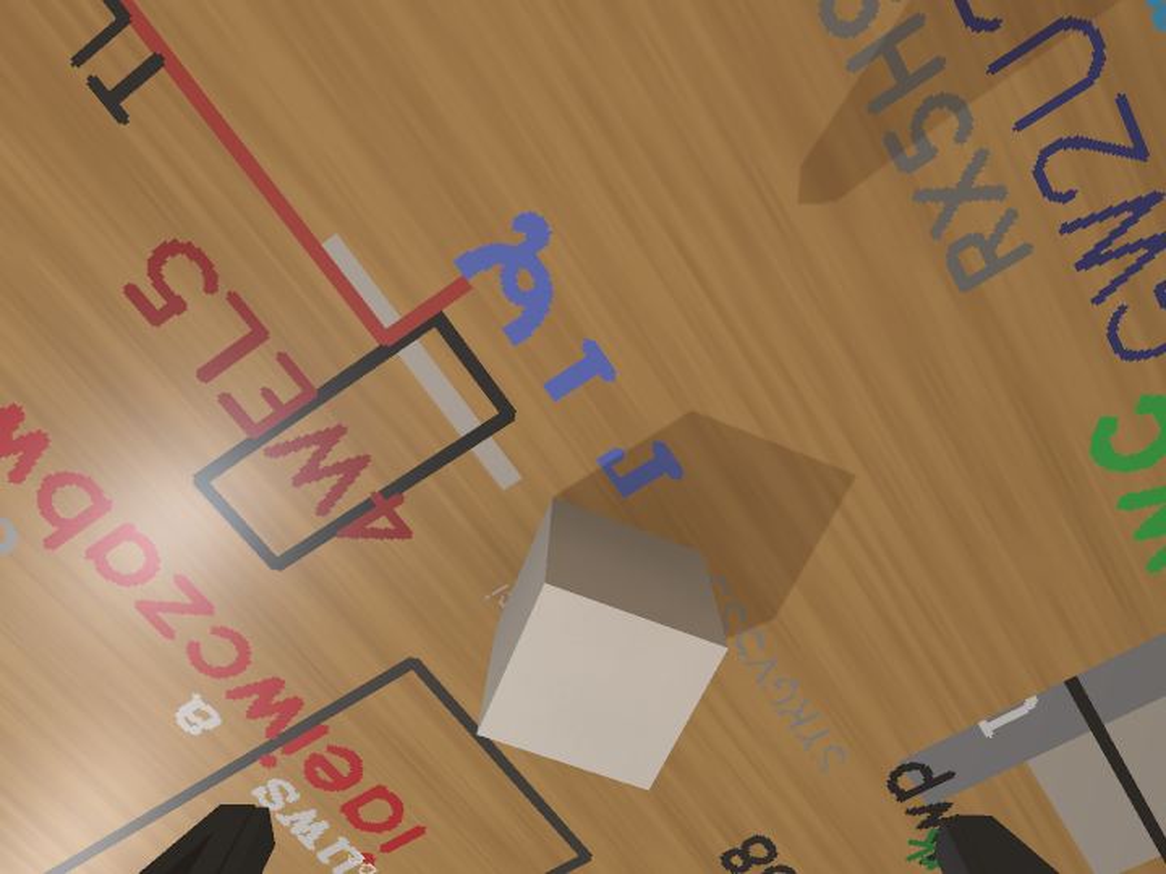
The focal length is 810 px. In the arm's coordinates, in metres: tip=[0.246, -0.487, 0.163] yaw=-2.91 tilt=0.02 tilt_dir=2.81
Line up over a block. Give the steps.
Block: pixel (601, 646)
Where the gripper would land: (594, 480)
Error right in the image ≈ 0.001 m
Error up in the image ≈ -0.019 m
Image right, in the arm's axes = (cos(yaw), sin(yaw)) = (cos(-2.91), sin(-2.91)) = (-0.973, -0.230)
Image up, in the arm's axes = (-sin(yaw), cos(yaw)) = (0.230, -0.973)
Move = error right * image right + error up * image up = 0.001 * (-0.973, -0.230) + (-0.019) * (0.230, -0.973) = (-0.005, 0.018) m
Goal = tip + move = (0.246, -0.487) + (-0.005, 0.018) = (0.241, -0.469) m
Length of the move = sqrt((-0.005)^2 + 0.018^2) = 0.019 m
Lined up before the move (within 0.02 m)? 0.019 < 0.02, so yes
